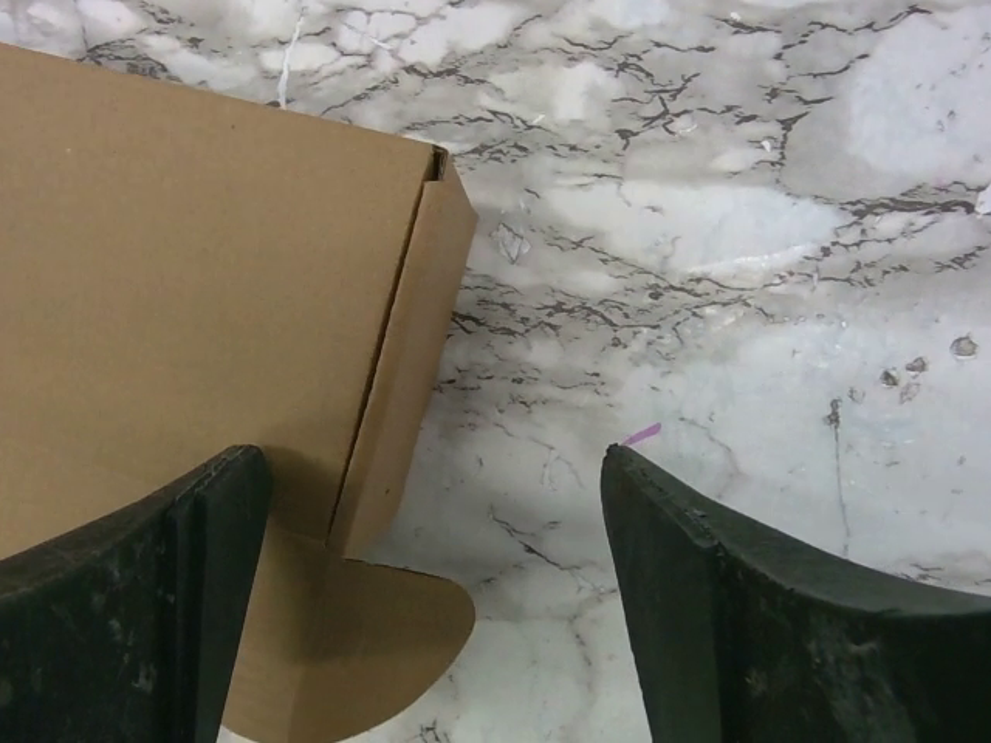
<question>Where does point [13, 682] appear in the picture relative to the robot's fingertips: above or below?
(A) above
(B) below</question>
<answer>(B)</answer>
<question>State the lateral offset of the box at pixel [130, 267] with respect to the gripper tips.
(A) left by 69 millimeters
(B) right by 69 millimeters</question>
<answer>(A)</answer>
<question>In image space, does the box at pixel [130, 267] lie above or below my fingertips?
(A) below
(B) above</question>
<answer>(B)</answer>
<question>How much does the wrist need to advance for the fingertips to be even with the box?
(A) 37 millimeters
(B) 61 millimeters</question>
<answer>(A)</answer>
